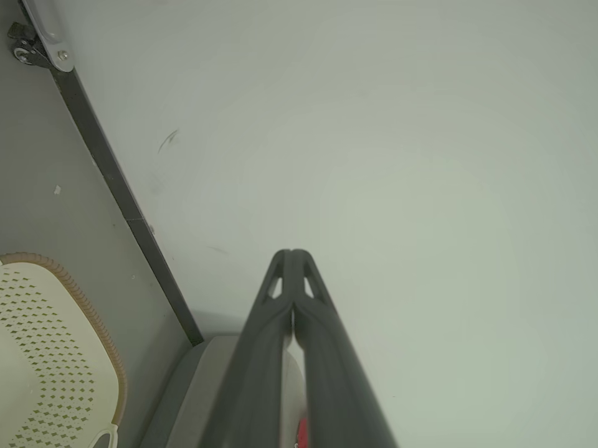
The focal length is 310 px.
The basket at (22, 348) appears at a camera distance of 16 inches.
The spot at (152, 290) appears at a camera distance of 30 inches.
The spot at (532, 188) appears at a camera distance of 22 inches.
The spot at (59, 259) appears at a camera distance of 20 inches.
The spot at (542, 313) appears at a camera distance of 27 inches.
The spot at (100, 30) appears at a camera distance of 18 inches.
